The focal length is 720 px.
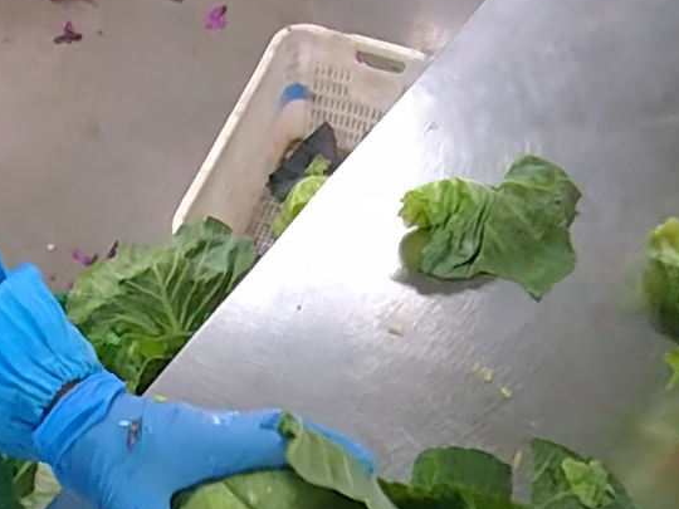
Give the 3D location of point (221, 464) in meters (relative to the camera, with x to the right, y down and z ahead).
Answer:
(-0.060, 0.105, 0.349)

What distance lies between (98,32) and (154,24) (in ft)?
0.542

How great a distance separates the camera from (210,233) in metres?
0.728

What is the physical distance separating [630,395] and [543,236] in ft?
0.440

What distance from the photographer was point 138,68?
74.03 inches

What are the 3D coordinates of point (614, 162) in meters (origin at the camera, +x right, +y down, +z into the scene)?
(0.236, -0.079, 0.664)

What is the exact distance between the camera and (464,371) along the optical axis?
1.738 ft

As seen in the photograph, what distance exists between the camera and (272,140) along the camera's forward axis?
5.277 ft

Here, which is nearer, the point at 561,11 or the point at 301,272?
the point at 301,272

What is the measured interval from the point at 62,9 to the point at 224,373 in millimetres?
1776

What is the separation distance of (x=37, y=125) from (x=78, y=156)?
0.151 meters

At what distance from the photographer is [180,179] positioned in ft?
5.443

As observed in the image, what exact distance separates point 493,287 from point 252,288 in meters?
0.187

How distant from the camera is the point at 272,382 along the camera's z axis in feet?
1.694

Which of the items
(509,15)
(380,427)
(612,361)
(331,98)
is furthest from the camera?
(331,98)

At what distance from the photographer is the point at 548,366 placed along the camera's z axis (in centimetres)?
54.3

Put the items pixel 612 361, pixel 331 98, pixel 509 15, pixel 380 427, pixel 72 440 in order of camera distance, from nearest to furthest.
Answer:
pixel 72 440, pixel 380 427, pixel 612 361, pixel 509 15, pixel 331 98

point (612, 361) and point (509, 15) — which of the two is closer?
point (612, 361)

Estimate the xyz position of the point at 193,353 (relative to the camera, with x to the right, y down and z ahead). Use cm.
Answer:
(-11.0, 7.4, 51.9)

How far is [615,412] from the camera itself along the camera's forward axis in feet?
1.730

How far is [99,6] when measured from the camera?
2033mm

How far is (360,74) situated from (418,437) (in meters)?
1.176

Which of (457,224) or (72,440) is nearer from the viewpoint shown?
(72,440)
